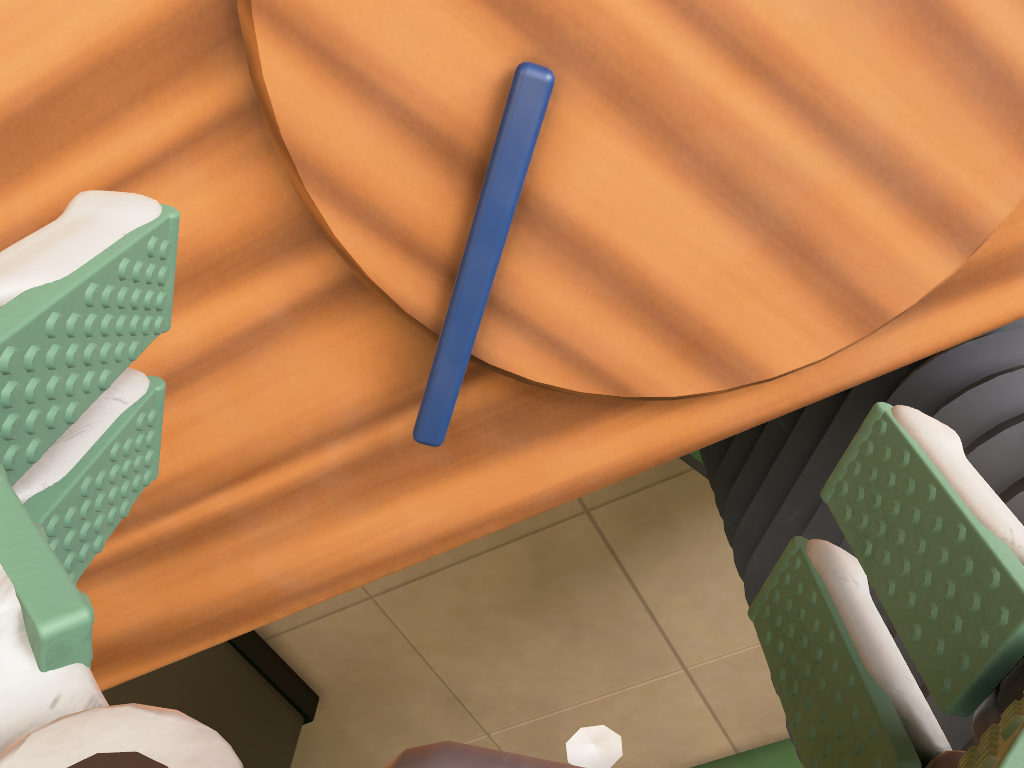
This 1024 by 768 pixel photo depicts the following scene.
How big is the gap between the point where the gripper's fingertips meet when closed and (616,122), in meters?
0.180

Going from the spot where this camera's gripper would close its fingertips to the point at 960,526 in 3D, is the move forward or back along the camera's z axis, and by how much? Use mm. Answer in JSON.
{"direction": "back", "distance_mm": 31}

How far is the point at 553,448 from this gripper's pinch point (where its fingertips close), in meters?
0.241

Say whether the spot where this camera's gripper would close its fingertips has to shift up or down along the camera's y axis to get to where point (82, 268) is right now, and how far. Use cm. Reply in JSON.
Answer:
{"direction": "up", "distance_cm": 2.3}

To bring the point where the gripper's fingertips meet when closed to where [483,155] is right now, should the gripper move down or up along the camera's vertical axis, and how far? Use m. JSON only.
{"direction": "up", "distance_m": 0.092}

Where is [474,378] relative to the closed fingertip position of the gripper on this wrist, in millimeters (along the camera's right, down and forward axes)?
(-15, -12, 221)

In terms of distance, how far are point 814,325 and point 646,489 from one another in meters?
1.067

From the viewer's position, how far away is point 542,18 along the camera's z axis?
0.264 m

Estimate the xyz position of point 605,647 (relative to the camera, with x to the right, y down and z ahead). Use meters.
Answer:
(0.183, 0.516, 1.556)

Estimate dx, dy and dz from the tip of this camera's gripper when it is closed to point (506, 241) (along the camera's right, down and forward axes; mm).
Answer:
(-1, -63, 167)

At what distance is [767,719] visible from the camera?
5.427ft

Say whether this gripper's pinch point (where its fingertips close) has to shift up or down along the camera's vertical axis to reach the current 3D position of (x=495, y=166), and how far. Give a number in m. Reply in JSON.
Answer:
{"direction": "up", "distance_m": 0.085}

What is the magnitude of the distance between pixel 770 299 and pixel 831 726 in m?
0.217

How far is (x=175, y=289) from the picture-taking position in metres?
0.337

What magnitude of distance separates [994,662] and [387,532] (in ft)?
1.091

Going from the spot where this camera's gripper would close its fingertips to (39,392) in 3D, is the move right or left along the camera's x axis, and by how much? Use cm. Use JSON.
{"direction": "left", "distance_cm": 5.1}

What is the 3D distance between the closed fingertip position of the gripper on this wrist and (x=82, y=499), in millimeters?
64

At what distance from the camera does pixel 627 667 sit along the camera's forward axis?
5.194 feet

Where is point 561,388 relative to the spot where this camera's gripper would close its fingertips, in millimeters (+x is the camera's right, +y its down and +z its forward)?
(22, -7, 201)

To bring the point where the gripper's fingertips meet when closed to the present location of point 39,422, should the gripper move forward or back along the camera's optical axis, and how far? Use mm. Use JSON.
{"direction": "back", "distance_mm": 46}
